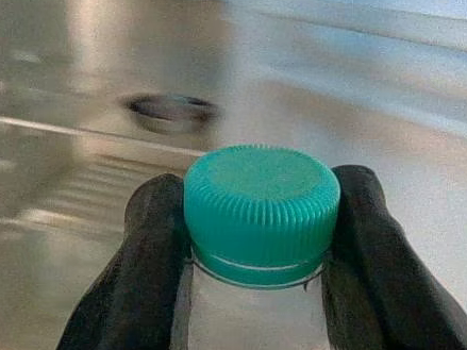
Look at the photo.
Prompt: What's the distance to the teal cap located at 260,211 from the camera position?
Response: Roughly 7.2 centimetres

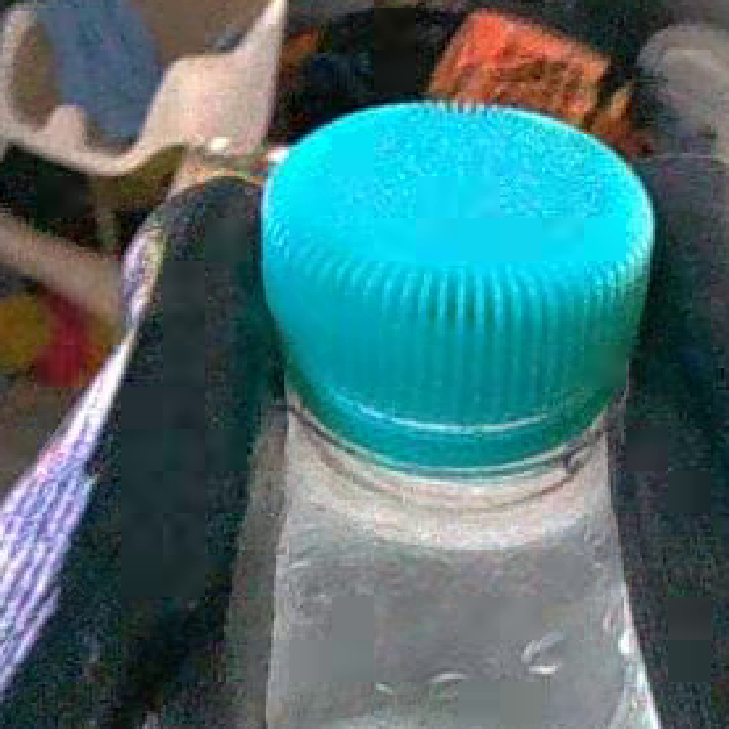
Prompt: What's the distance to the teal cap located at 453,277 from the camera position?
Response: Roughly 7.2 centimetres

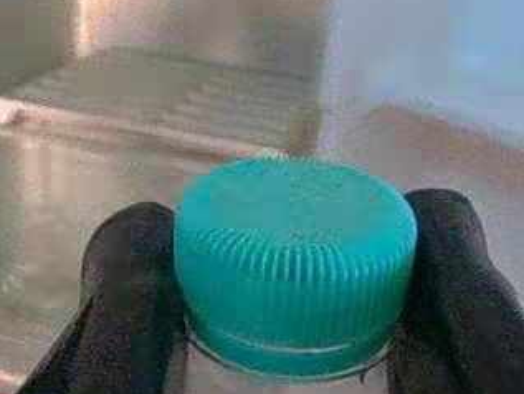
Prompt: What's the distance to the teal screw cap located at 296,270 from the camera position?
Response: Roughly 7.0 centimetres

